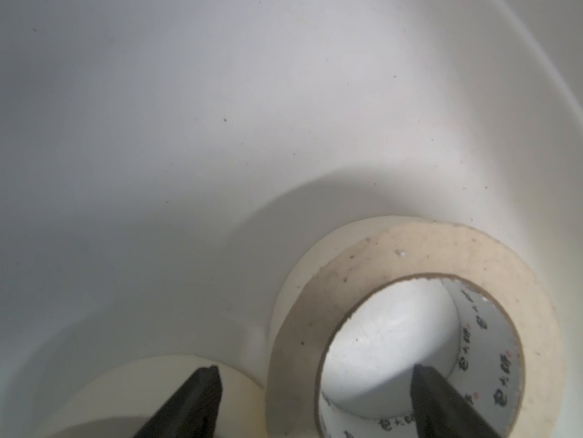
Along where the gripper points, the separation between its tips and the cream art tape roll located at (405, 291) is 4.5 cm.
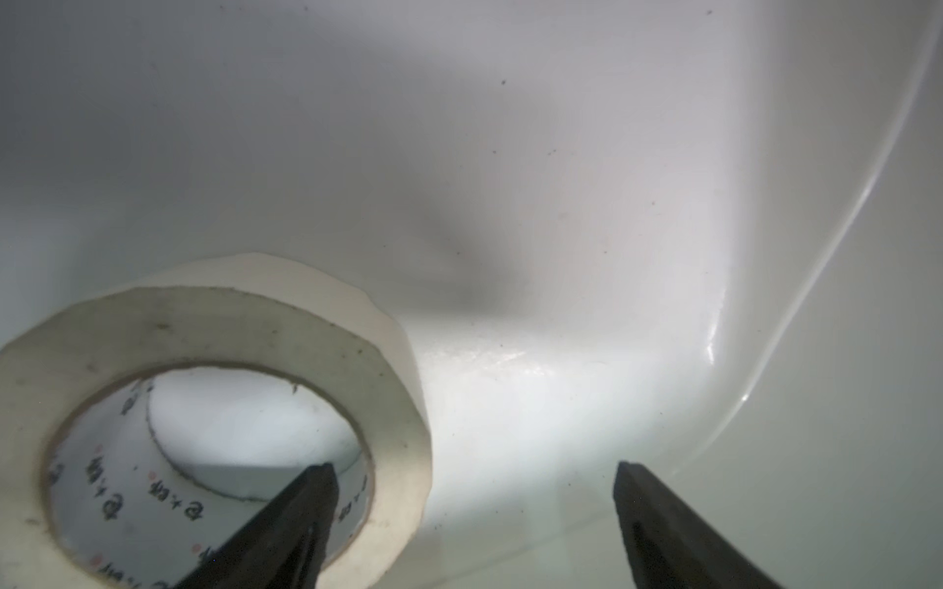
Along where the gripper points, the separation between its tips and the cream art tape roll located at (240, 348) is 0.8 cm.
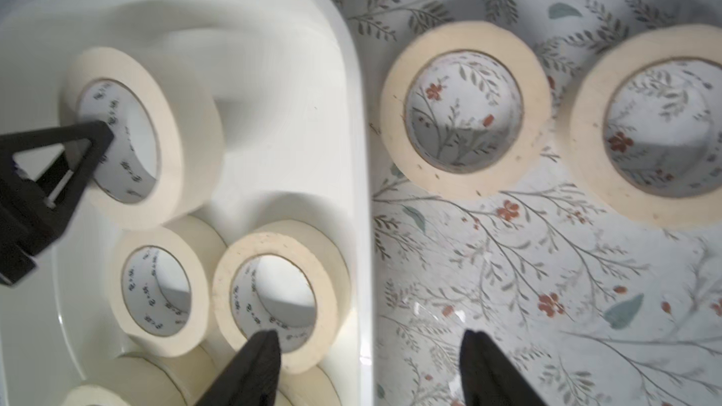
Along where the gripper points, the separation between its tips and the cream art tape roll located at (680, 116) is 16.2 cm.
